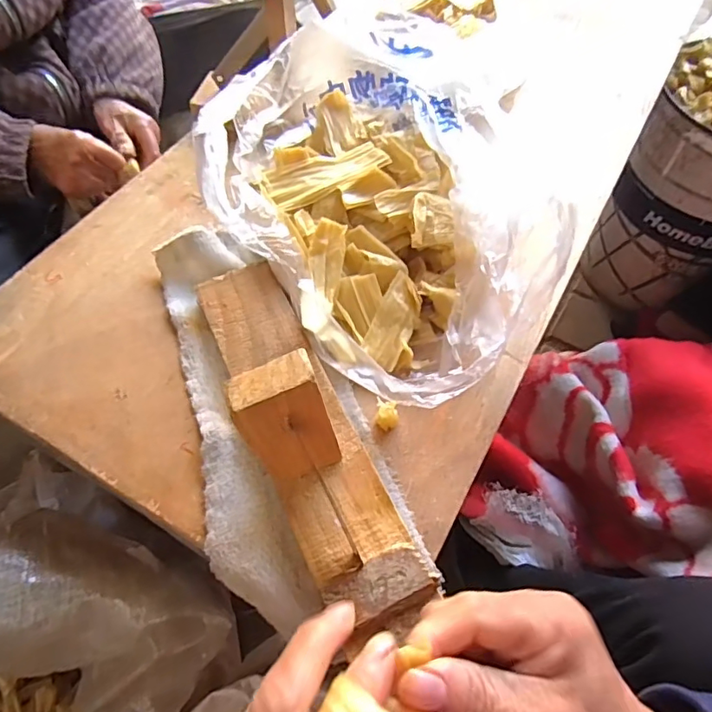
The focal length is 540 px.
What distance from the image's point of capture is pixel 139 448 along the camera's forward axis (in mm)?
362

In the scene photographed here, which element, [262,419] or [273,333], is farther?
[273,333]

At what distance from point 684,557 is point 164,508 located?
562mm

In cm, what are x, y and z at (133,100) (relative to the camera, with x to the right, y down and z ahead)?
(-27.8, -32.0, 67.4)

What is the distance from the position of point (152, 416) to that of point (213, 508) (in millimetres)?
86

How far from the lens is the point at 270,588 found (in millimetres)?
311

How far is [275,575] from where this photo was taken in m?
0.31

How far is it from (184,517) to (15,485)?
61.0 cm

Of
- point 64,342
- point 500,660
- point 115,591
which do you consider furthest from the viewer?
point 64,342

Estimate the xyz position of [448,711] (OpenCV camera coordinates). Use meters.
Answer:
(0.035, 0.135, 0.205)

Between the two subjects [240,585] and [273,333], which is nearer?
[240,585]

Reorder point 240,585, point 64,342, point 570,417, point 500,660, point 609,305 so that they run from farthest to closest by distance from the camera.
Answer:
1. point 609,305
2. point 570,417
3. point 64,342
4. point 240,585
5. point 500,660

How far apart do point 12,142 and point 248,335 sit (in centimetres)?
40.3

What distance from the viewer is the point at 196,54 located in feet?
2.48

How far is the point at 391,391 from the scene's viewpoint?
0.34m

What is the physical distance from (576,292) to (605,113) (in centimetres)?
50.6

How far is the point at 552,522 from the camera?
668 millimetres

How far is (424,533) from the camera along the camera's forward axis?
32.9 cm

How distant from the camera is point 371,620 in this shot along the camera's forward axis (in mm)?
274

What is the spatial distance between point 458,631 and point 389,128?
388 millimetres

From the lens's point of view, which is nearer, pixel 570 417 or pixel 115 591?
pixel 115 591

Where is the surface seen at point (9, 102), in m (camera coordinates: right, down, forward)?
(-0.388, -0.284, 0.604)

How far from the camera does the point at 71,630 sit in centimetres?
37.1
